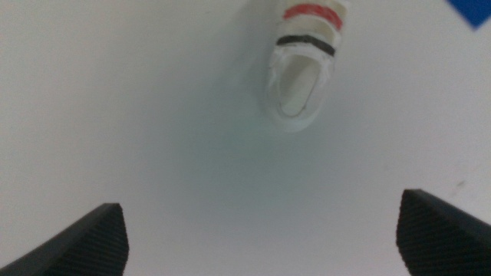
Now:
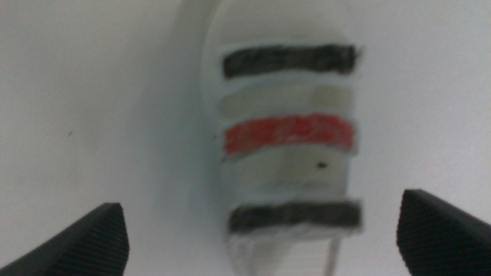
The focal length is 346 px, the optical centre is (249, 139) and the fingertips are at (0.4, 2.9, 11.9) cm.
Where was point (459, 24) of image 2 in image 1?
out of view
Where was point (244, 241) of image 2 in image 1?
[281, 52]
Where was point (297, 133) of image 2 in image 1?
[316, 12]
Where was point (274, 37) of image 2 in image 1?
out of view
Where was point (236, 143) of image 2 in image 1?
[289, 14]
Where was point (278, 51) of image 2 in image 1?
out of view
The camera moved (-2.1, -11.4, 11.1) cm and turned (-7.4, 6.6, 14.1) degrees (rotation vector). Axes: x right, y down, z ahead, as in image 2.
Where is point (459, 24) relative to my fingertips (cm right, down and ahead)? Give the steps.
Match in image 1: out of view, so can't triangulate
Depth by eye ≈ 13.7 cm
Right of the camera = (x − centre x) × depth / focal length = (459 − 249) × 13.7 / 346 = 8.3 cm
Down from the camera = (y − centre y) × depth / focal length = (24 − 139) × 13.7 / 346 = -4.6 cm
Offset = (right, down, depth) − fingertips = (8.3, -4.6, 13.7) − (0.4, 2.9, 11.9) = (7.9, -7.5, 1.8) cm
Between the fingers? no
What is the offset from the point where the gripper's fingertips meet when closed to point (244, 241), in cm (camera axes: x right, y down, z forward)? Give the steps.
Match in image 1: (281, 52)
Lens distortion: small
With the camera's turn undone = (281, 52) rotated by (7.4, -6.6, -14.1) degrees = (213, 3)
Parallax in y = 3 − 241 = -238 px
Pixels from centre = 3 − 139 = -136 px
Depth = (focal length × move down − pixels from centre × move ahead) / parallax = (346 × (-11.4) − (-136) × 11.1) / (-238) = (-3944.4 − (-1509.6)) / (-238) = -2434.8 / (-238) = 10.2 cm
Right of the camera = (x − centre x) × depth / focal length = (244 − 249) × 10.2 / 346 = -0.1 cm
Down from the camera = (y − centre y) × depth / focal length = (241 − 139) × 10.2 / 346 = 3.0 cm
Offset = (right, down, depth) − fingertips = (-0.1, 3.0, 10.2) − (0.4, 2.9, 11.9) = (-0.5, 0.1, -1.7) cm
Between the fingers? yes
